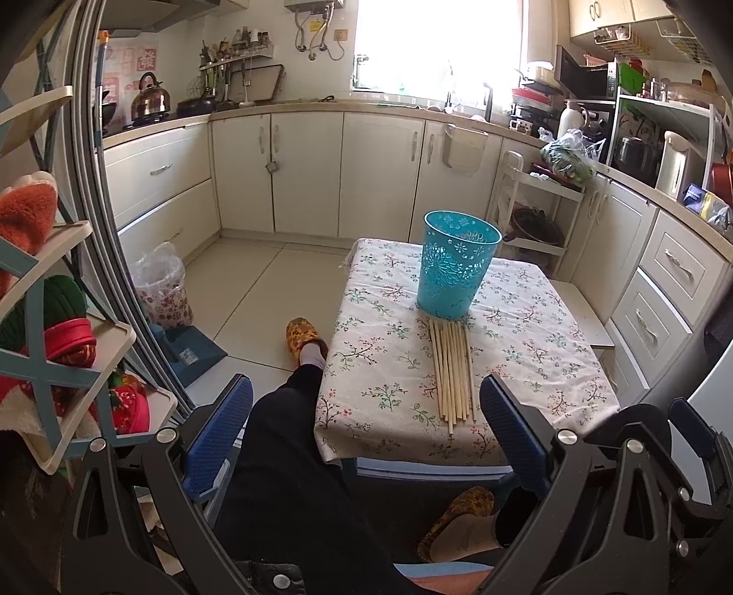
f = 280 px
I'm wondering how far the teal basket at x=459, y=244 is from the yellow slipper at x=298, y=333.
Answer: about 69 centimeters
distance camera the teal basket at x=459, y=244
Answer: about 39 centimeters
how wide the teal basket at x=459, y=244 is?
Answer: about 11 centimeters
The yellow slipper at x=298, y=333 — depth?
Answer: about 95 centimeters
